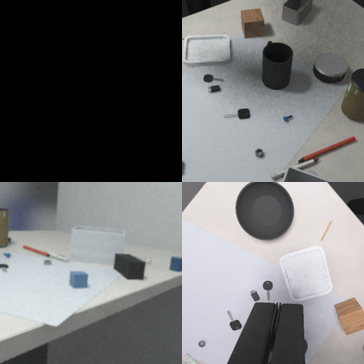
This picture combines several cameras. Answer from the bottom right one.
Query: State whether the tray @ (306,273) appears left or right of the gripper.
Result: right
Query: alignment move for the bowl in millimetres?
Result: 63 to the left; 53 up
Query: What planar move lines the claw up with the driver bit, no forward motion in millimetres?
Result: 73 to the right; 8 up
Query: Would the driver bit remain out ahead of the end effector after it moves 100 millimetres forward? Return a boolean.
Result: true
